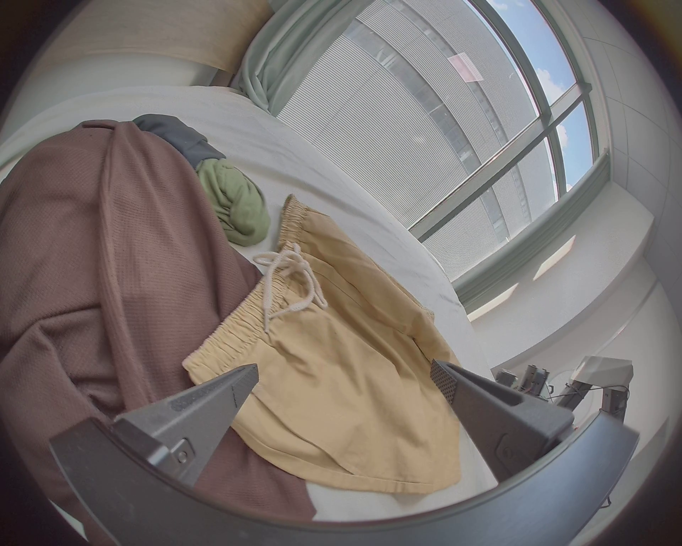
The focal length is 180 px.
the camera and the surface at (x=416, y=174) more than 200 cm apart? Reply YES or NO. NO
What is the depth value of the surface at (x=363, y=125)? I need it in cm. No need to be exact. Approx. 92 cm
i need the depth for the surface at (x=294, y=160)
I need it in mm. Approx. 499 mm
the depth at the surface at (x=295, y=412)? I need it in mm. Approx. 126 mm
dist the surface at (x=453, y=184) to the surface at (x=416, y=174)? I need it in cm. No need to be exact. Approx. 34 cm
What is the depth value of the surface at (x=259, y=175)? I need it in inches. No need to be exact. Approx. 12 in
